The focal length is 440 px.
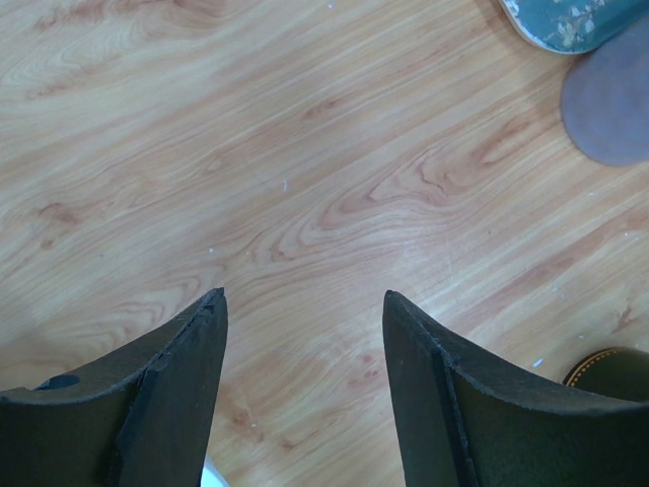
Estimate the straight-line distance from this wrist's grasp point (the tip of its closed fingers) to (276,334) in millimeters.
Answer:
149

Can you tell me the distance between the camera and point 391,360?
0.428 feet

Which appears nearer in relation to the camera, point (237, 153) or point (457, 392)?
point (457, 392)

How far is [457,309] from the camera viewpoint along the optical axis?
309 millimetres

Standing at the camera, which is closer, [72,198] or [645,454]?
[645,454]

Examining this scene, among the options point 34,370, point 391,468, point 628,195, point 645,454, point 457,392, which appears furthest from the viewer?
point 628,195

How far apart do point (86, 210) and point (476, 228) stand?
0.260 meters

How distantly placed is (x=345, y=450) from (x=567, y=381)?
164 mm

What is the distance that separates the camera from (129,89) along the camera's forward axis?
0.908ft

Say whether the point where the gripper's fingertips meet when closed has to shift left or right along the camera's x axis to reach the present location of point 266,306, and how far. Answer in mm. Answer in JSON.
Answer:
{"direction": "left", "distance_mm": 32}

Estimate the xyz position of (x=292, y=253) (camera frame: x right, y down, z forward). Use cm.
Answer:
(-2.1, 0.6, 29.2)

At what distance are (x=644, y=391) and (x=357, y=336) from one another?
0.173 meters

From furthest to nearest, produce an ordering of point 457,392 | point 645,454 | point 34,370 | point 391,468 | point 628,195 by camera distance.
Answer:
point 628,195 → point 391,468 → point 34,370 → point 457,392 → point 645,454

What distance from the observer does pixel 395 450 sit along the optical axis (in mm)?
302

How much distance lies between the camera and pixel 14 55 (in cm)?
26.6

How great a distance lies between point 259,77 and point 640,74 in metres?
0.227

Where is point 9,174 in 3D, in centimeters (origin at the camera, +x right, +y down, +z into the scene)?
(-19.8, -4.4, 26.6)

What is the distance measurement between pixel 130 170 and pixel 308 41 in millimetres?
146

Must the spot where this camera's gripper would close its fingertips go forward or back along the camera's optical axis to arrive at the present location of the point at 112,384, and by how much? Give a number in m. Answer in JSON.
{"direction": "back", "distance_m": 0.079}

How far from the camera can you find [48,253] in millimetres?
269

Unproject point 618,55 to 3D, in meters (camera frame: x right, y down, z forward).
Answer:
(0.179, -0.115, 0.273)

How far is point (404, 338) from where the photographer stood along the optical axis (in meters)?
0.117

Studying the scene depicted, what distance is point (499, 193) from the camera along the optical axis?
313 mm

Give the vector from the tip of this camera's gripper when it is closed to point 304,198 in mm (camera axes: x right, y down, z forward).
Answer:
(-6, -49, 144)

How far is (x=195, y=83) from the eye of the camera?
283 mm

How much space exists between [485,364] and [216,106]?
25.0 cm
